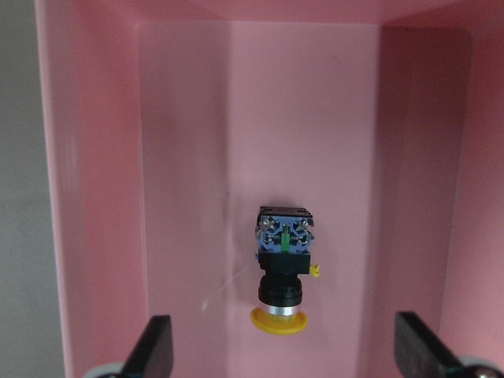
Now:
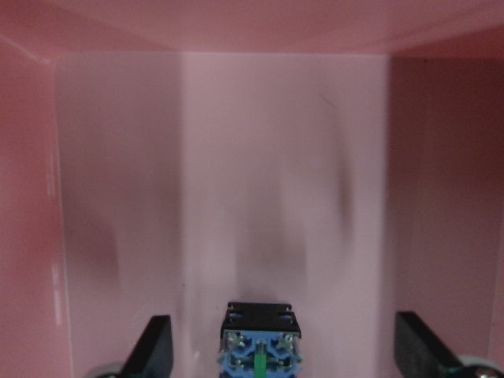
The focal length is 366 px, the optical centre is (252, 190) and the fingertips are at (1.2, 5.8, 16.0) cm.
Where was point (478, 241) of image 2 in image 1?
[444, 165]
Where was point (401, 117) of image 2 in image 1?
[388, 72]
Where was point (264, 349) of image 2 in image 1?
[288, 230]
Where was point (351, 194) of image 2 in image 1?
[351, 128]
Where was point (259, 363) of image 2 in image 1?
[285, 239]
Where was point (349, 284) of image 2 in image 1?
[348, 195]
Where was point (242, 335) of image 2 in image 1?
[273, 220]
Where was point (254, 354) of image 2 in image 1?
[281, 233]
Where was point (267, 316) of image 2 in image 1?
[289, 211]
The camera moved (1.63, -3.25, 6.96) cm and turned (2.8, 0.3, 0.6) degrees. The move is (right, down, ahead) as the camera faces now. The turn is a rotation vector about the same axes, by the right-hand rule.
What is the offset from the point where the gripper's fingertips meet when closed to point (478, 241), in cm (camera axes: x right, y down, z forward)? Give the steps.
Match in image 1: (444, 165)
Lens distortion: small
With the camera's turn undone = (444, 165) rotated by (-2.8, -0.3, -0.6) degrees = (441, 181)
Disparity in y = 181 - 241 = -60 px
Pixels from centre = 181 - 190 = -9 px
Depth = (focal length * move down - pixels from centre * move ahead) / disparity = (366 * (-3.25) - (-9) * 6.96) / (-60) = (-1189.5 - (-62.64)) / (-60) = -1126.86 / (-60) = 18.8 cm
Right of the camera = (x - centre x) * depth / focal length = (478 - 252) * 18.8 / 366 = 11.6 cm
Down from the camera = (y - centre y) * depth / focal length = (241 - 190) * 18.8 / 366 = 2.6 cm
From the fingertips = (right, down, depth) - fingertips = (11.6, 2.6, 18.8) - (1.2, 5.8, 16.0) = (10.4, -3.2, 2.8) cm
Would closing now pinch that exact spot? no
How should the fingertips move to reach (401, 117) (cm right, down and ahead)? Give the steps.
Match in image 1: (388, 72)
Lens distortion: small
With the camera's turn undone = (388, 72) rotated by (-2.8, -0.3, -0.6) degrees = (383, 90)
Disparity in y = 90 - 117 = -27 px
Pixels from centre = 90 - 190 = -100 px
Depth = (focal length * move down - pixels from centre * move ahead) / disparity = (366 * (-3.25) - (-100) * 6.96) / (-27) = (-1189.5 - (-696)) / (-27) = -493.5 / (-27) = 18.3 cm
Right of the camera = (x - centre x) * depth / focal length = (401 - 252) * 18.3 / 366 = 7.5 cm
Down from the camera = (y - centre y) * depth / focal length = (117 - 190) * 18.3 / 366 = -3.7 cm
From the fingertips = (right, down, depth) - fingertips = (7.5, -3.7, 18.3) - (1.2, 5.8, 16.0) = (6.3, -9.5, 2.3) cm
Would closing now pinch that exact spot? no
